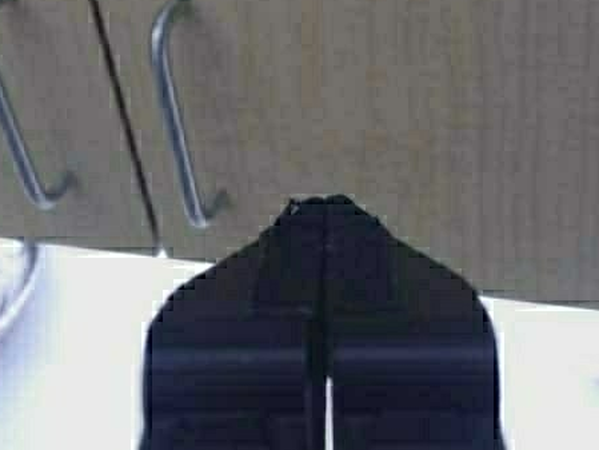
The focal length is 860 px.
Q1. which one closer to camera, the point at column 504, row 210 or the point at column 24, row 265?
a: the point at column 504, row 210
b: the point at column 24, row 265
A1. a

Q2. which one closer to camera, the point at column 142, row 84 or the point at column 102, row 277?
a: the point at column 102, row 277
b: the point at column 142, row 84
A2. b

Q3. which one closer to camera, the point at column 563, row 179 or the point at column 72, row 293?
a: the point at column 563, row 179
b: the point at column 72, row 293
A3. a

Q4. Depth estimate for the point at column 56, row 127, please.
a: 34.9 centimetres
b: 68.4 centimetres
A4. a

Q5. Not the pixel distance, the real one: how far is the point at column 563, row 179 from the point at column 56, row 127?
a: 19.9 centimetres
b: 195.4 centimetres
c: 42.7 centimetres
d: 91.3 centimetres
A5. a

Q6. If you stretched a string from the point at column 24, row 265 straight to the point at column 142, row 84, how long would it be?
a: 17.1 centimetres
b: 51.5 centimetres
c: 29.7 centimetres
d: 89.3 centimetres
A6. b

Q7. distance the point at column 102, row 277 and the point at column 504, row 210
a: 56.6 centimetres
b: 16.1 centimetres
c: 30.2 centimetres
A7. a

